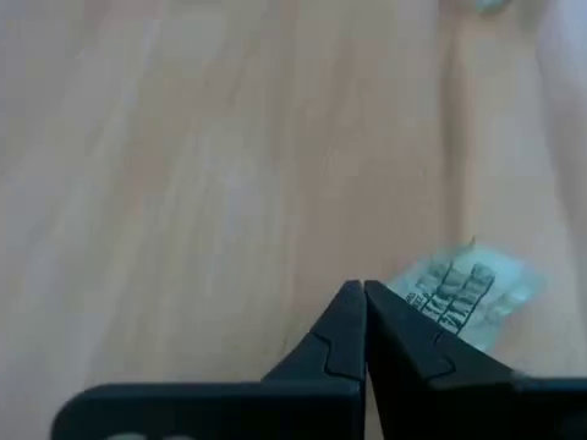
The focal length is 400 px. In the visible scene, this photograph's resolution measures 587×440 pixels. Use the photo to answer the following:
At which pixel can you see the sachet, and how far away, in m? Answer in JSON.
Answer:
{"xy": [461, 291], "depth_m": 0.126}

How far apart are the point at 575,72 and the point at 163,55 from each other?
20.7 centimetres

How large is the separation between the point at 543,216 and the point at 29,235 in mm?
176

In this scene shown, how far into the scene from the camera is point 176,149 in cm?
14.1

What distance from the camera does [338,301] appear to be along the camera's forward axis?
9.1 centimetres

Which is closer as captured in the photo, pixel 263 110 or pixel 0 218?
pixel 0 218

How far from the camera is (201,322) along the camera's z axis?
0.112 metres

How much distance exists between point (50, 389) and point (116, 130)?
0.276 feet

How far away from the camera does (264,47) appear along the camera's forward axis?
0.578 feet

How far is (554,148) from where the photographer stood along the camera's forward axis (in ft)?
0.551

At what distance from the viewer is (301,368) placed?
0.201ft

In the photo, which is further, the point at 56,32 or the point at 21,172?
the point at 56,32

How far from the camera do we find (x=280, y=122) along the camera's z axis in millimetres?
154

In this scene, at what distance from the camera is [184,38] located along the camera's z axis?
17.2cm

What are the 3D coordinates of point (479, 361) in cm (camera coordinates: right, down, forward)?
(3.0, 2.3, 6.1)

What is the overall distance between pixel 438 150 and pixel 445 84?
0.043m

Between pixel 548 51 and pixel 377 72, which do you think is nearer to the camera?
pixel 377 72

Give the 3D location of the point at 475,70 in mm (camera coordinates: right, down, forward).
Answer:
(90, -74, 189)
